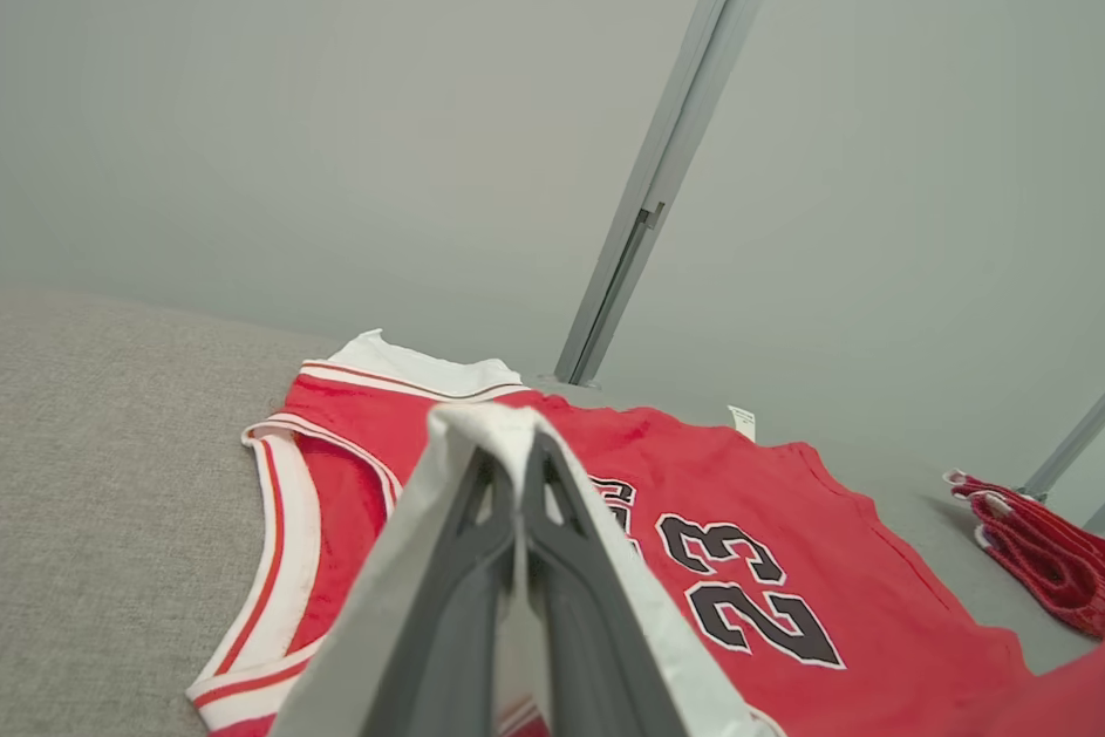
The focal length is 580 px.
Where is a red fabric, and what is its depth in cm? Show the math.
Location: (1070, 565)
Edge pixels: (1052, 613), (1092, 534)
Size in pixels = √((1092 - 1052)² + (613 - 534)²) = 89 px
True size ≈ 6.7 cm
Distance = focal length × true size / size in pixels = 580 × 6.7 / 89 = 43.7 cm
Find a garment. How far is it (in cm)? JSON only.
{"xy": [898, 694], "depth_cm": 27.3}
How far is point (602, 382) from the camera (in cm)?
86.0
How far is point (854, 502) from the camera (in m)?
0.441
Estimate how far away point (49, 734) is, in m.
0.160
